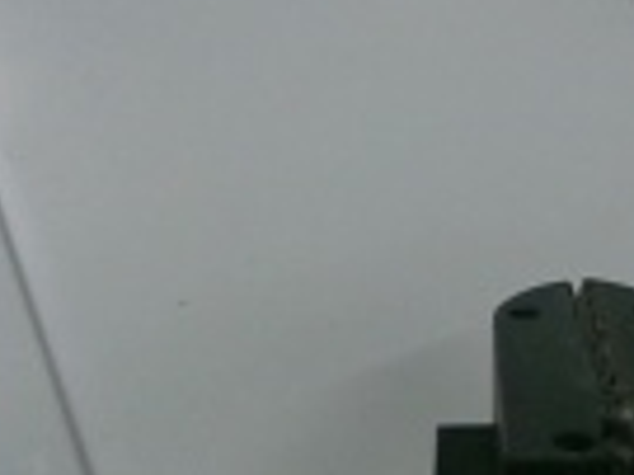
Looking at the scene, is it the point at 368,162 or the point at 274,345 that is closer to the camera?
the point at 274,345

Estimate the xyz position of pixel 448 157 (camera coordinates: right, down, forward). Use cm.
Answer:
(1.8, -1.1, 14.0)

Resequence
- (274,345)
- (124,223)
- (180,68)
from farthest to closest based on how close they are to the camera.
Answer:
(180,68)
(124,223)
(274,345)

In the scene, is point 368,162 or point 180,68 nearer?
point 368,162

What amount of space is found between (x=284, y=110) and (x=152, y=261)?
0.045 m

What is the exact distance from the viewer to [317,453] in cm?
9.3

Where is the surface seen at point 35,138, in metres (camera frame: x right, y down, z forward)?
(-0.039, -0.014, 0.156)

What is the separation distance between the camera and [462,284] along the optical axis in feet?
0.367

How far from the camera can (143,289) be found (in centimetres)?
11.2

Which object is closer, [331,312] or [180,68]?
[331,312]

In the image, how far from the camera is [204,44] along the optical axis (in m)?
0.174

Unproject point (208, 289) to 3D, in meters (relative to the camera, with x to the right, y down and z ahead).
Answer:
(-0.011, 0.006, 0.112)

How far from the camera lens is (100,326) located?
107 millimetres

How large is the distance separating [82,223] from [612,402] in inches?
2.82

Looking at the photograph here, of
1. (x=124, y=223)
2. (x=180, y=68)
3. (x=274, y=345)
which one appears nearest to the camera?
(x=274, y=345)

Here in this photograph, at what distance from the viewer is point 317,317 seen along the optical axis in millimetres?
107

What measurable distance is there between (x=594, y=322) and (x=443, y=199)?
0.041m

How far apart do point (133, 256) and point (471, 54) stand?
0.243ft

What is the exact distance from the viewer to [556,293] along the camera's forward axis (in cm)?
9.7

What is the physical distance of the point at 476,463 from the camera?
8.5 centimetres

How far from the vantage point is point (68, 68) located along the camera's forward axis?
0.170 meters

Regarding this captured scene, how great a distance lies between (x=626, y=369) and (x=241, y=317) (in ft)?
0.137
